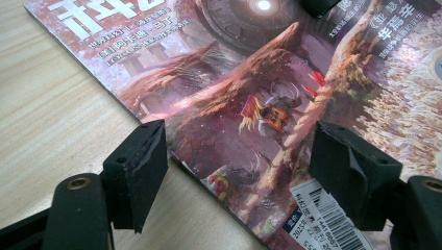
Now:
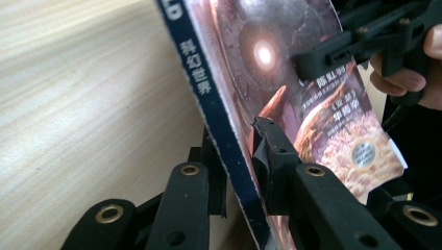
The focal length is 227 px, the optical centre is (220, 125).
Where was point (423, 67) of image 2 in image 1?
out of view
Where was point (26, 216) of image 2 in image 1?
[40, 141]
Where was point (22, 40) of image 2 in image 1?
out of view
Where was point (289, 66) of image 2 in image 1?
moved
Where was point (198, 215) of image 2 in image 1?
on the gripper
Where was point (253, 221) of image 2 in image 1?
moved
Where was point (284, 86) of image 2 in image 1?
moved
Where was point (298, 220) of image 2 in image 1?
on the gripper
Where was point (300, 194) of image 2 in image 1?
on the gripper
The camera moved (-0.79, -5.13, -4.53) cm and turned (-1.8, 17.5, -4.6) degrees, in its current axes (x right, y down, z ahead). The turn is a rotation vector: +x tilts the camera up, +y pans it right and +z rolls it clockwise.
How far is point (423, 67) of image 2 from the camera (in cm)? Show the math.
In image 1: out of view, so can't triangulate
Depth ≈ 18.3 cm
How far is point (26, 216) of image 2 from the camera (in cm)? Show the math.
In image 1: (40, 141)
Lens distortion: small
Corrected for the turn = (40, 141) rotated by (1.8, -17.5, 4.6) degrees = (-116, 115)
Parallax in x = -116 − 26 = -142 px
Pixels from centre = -116 − 220 = -336 px
Depth = (focal length × move right − pixels from centre × move ahead) ÷ parallax = (227 × (-0.79) − (-336) × (-4.53)) ÷ (-142) = (-179.33 − 1522.08) ÷ (-142) = -1701.41 ÷ (-142) = 12.0 cm
